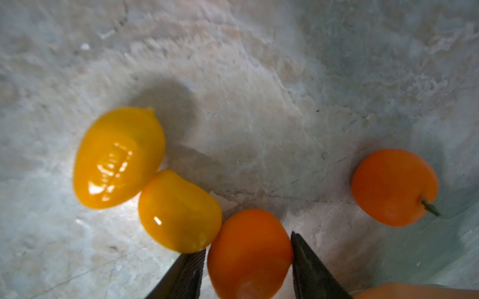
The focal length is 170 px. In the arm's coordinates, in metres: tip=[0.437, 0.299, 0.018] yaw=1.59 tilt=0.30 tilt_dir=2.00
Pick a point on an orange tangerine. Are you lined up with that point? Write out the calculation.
Orange tangerine: at (250, 258)
Going straight down, the gripper lands at: (244, 243)
Offset right in the image ≈ -0.003 m
Offset up in the image ≈ 0.010 m (measured in the arm's xy plane; from this camera angle, the point appears below the landing spot)
Image right, in the arm's axes = (cos(yaw), sin(yaw)) = (cos(1.59), sin(1.59)) = (-0.019, 1.000)
Image up, in the arm's axes = (-sin(yaw), cos(yaw)) = (-1.000, -0.019)
Move = offset right × image right + offset up × image up = -0.003 × (-0.019, 1.000) + 0.010 × (-1.000, -0.019) = (-0.010, -0.003) m
Target = tip + move = (0.437, 0.299) + (-0.010, -0.003) = (0.427, 0.296) m
Length of the move = √((-0.010)² + (-0.003)²) = 0.010 m
Lined up (within 0.02 m)? 0.010 < 0.02, so yes
